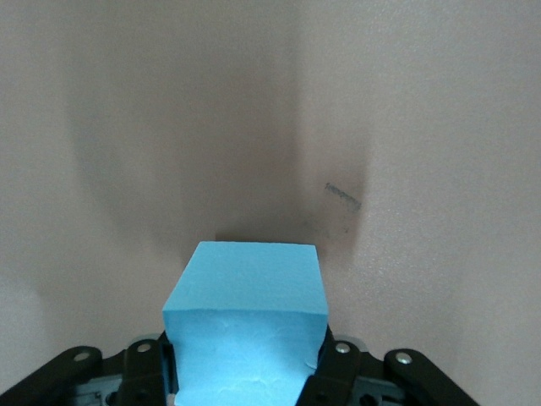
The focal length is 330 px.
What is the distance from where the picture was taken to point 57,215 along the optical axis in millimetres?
179

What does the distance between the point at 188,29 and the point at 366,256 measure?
0.136m

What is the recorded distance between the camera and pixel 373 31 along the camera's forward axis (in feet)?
0.449

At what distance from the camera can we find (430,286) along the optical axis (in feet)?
0.542

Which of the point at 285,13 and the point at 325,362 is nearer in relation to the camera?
the point at 325,362

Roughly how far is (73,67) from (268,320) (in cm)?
14.8

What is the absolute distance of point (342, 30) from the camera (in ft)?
0.453

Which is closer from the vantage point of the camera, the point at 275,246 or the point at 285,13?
the point at 285,13

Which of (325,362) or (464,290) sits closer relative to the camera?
(325,362)

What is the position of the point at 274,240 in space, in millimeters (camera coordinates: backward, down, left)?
(-169, 17, -1)

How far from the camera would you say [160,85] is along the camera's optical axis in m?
0.153

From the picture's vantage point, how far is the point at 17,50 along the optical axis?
0.156 m

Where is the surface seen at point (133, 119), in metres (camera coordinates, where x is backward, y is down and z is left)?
(-0.159, -0.043, 0.068)

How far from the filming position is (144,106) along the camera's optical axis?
0.157 meters

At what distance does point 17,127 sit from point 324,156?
0.157m

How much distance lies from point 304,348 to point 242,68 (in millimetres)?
121

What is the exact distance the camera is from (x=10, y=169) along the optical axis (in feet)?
0.573
